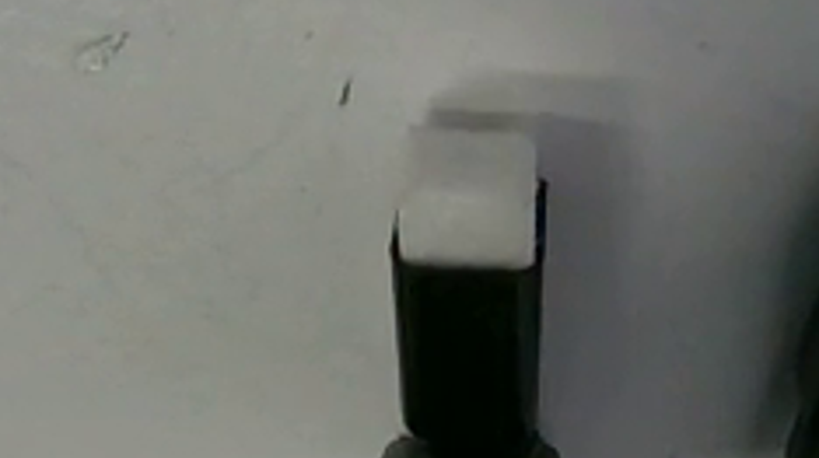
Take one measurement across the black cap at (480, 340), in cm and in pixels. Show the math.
True span: about 1.2 cm
Edges: (400, 340), (537, 340)
Apparent span = 537 - 400 = 137 px
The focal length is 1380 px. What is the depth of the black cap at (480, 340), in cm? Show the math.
Distance = focal length * true span / apparent span = 1380 * 1.2 / 137 = 12.1 cm
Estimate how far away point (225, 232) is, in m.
0.13
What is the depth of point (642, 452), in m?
0.15
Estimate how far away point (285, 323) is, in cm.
13.6
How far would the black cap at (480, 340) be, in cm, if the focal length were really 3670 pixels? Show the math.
Distance = focal length * true span / apparent span = 3670 * 1.2 / 137 = 32.1 cm
